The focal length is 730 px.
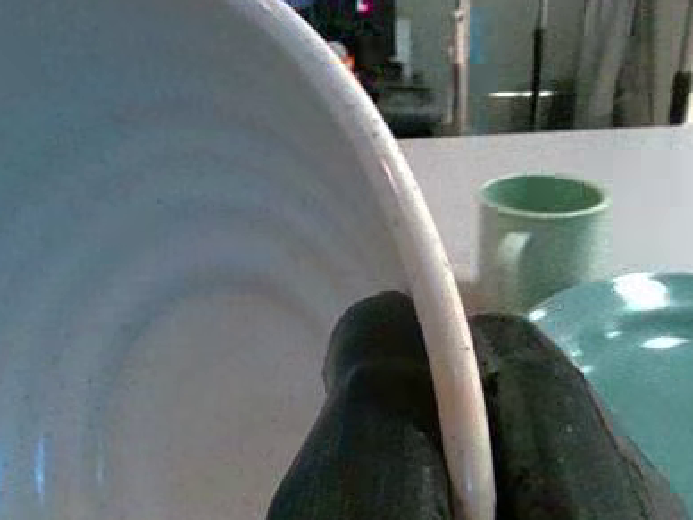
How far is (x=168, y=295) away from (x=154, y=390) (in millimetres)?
19

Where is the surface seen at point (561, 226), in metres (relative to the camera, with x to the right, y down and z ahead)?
(0.126, -0.020, 0.420)

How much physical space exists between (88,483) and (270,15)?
4.31 inches

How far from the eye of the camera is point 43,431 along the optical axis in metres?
0.149

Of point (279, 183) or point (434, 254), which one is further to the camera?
point (279, 183)

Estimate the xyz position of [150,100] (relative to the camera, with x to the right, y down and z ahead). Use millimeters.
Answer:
(-32, -26, 122)

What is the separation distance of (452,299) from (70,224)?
10.1cm

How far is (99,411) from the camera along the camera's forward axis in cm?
14.8

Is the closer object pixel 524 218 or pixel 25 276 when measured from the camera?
pixel 25 276

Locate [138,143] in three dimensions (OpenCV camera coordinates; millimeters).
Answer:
(-37, -21, 131)

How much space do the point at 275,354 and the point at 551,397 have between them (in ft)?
0.239

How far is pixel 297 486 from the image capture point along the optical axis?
2.38 inches

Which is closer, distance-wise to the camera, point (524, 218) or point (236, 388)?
point (236, 388)

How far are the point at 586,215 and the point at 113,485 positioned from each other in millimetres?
342

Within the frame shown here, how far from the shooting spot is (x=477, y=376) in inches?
2.54

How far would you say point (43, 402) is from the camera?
0.150 metres

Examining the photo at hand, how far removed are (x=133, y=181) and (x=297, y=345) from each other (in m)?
0.043

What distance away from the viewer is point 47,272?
0.481 ft

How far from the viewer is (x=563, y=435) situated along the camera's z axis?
0.201ft

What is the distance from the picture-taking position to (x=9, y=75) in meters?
0.123

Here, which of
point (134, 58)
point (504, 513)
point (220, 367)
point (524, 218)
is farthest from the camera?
point (524, 218)

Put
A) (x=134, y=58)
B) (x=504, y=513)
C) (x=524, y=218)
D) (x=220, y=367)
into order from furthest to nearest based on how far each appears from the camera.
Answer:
(x=524, y=218) → (x=220, y=367) → (x=134, y=58) → (x=504, y=513)

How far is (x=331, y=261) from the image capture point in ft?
0.386
